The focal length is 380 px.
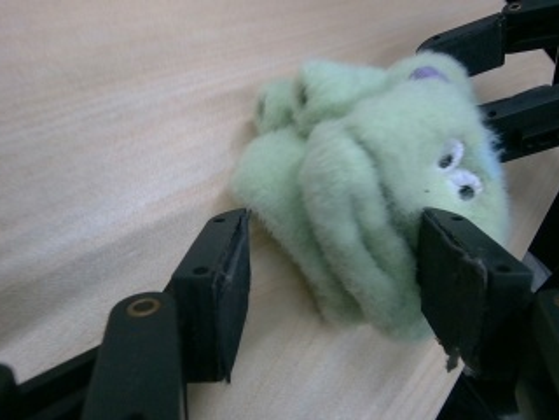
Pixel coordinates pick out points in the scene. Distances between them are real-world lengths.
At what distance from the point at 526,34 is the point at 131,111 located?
0.560ft

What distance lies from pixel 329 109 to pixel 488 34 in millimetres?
102

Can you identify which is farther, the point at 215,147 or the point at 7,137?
the point at 215,147

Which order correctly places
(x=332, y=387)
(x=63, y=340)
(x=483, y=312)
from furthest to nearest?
(x=332, y=387), (x=63, y=340), (x=483, y=312)

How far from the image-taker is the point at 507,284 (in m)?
0.06

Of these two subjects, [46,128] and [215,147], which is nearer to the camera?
[46,128]

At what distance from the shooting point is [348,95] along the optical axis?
0.12 metres

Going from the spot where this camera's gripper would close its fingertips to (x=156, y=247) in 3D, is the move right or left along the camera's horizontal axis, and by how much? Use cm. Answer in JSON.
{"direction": "left", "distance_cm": 5.1}

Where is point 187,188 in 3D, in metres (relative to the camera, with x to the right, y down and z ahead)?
(-0.028, -0.007, 0.119)

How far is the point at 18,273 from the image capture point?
3.59 inches

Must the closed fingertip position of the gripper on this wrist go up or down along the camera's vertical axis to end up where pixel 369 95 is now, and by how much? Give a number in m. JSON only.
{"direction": "up", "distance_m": 0.044}

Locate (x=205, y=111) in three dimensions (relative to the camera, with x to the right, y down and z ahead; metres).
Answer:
(-0.025, -0.034, 0.134)

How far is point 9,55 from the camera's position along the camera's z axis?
0.11m

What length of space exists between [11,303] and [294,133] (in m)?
0.09

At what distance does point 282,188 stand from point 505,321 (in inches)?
2.58

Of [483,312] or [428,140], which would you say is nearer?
[483,312]

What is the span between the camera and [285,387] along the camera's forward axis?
10.7cm

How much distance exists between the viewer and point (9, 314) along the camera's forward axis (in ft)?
0.29

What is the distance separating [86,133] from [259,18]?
9.5cm

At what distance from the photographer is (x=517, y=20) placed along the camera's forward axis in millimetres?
160

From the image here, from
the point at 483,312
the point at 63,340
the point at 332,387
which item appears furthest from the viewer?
the point at 332,387

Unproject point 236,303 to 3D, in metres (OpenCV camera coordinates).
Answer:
(-0.009, 0.020, 0.082)

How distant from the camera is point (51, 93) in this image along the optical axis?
11.2cm

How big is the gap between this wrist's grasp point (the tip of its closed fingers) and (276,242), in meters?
0.02

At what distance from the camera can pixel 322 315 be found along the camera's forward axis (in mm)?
122

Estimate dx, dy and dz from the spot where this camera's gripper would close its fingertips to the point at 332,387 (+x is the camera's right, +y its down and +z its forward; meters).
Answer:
(-0.001, 0.046, 0.001)
